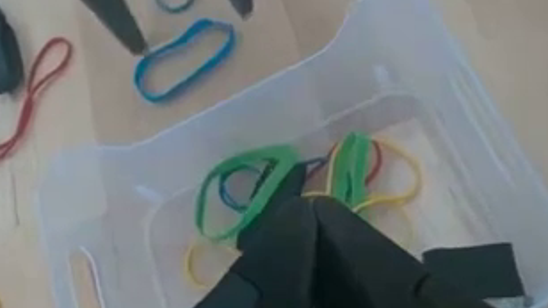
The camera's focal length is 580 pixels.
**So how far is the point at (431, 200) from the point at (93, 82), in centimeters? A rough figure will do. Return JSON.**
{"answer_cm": 23}

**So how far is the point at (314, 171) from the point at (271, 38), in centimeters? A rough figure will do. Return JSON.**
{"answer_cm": 9}

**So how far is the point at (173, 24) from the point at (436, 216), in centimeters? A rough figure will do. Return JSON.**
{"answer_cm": 21}

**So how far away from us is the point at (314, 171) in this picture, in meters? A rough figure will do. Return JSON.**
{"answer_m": 0.31}

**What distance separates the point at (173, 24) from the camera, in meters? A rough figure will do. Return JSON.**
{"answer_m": 0.37}

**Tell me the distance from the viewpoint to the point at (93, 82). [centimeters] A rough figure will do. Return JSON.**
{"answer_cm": 38}

